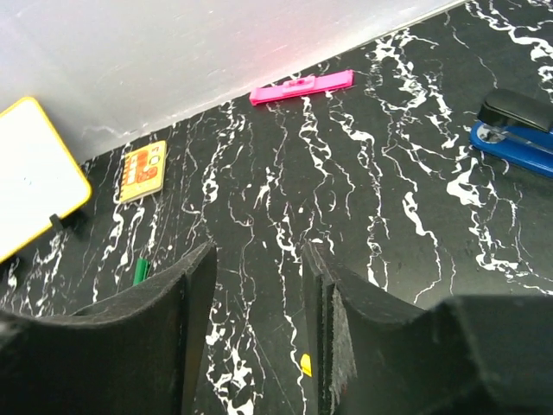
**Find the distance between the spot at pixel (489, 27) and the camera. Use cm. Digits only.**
43.0

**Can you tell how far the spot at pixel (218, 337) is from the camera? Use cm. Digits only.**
36.6

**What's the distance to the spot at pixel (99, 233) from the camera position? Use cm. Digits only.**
53.4

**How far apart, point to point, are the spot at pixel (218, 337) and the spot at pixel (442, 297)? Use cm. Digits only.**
22.9

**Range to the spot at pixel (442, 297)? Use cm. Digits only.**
29.9

